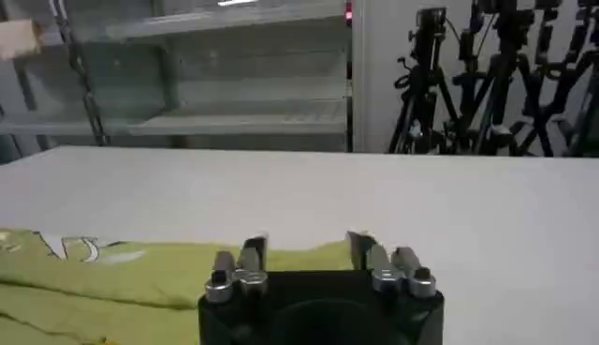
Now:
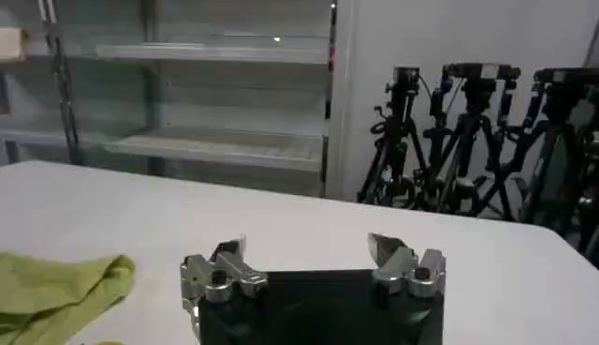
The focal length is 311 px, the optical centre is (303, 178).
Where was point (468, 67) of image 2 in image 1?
[500, 0]
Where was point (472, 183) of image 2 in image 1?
[508, 130]
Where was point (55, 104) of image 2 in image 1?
[77, 96]
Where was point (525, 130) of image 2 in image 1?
[568, 66]
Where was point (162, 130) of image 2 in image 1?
[182, 109]
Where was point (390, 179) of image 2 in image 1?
[420, 133]
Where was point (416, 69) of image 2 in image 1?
[443, 9]
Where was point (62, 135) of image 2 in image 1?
[87, 124]
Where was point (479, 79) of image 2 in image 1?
[515, 11]
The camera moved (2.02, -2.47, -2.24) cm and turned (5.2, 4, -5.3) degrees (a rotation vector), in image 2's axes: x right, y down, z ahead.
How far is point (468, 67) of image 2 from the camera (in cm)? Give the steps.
In image 1: (500, 0)
Lens distortion: small
With the camera's turn undone = (500, 0) rotated by (-5.2, -4, 5.3) degrees = (476, 58)
Shift in y = 58 - 67 = -9 px, too small to triangulate
Depth ~ 104.5 cm
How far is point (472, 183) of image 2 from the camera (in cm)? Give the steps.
In image 1: (508, 130)
Lens distortion: small
With the camera's turn undone = (508, 130) rotated by (-5.2, -4, 5.3) degrees = (479, 177)
Shift in x = 479 - 472 = 7 px, too small to triangulate
Depth ~ 119.8 cm
